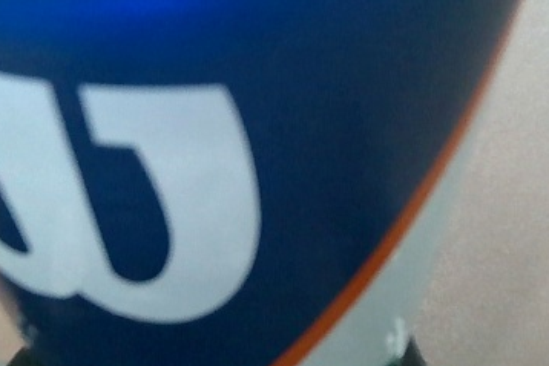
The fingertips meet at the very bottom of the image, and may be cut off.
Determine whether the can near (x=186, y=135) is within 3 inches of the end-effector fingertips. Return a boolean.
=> False
